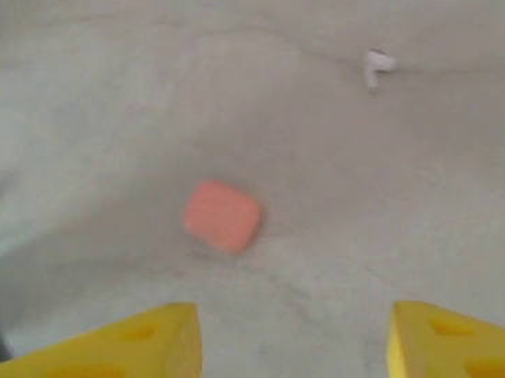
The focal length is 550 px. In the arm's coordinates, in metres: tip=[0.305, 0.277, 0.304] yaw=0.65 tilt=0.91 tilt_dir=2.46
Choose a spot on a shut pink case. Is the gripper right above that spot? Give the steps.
Shut pink case: pixel (222, 215)
Where the gripper would land: (423, 354)
Error right in the picture ~ -0.138 m
Error up in the picture ~ 0.099 m
Picture right, in the arm's axes = (cos(yaw), sin(yaw)) = (cos(0.65), sin(0.65)) = (0.796, 0.605)
Picture up, in the arm's axes = (-sin(yaw), cos(yaw)) = (-0.605, 0.796)
Move = error right * picture right + error up * picture up = -0.138 * (0.796, 0.605) + 0.099 * (-0.605, 0.796) = (-0.170, -0.005) m
Target = tip + move = (0.305, 0.277) + (-0.170, -0.005) = (0.135, 0.272) m
Length of the move = sqrt((-0.170)**2 + (-0.005)**2) = 0.170 m
Lined up (within 0.02 m)? 0.170 >= 0.02, so no
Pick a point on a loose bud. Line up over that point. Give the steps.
Loose bud: pixel (378, 67)
Where the gripper would land: (423, 354)
Error right in the picture ~ -0.012 m
Error up in the picture ~ 0.205 m
Picture right, in the arm's axes = (cos(yaw), sin(yaw)) = (cos(0.65), sin(0.65)) = (0.796, 0.605)
Picture up, in the arm's axes = (-sin(yaw), cos(yaw)) = (-0.605, 0.796)
Move = error right * picture right + error up * picture up = -0.012 * (0.796, 0.605) + 0.205 * (-0.605, 0.796) = (-0.134, 0.156) m
Target = tip + move = (0.305, 0.277) + (-0.134, 0.156) = (0.171, 0.433) m
Length of the move = sqrt((-0.134)**2 + 0.156**2) = 0.206 m
Lined up before moving (within 0.02 m)? 0.206 >= 0.02, so no
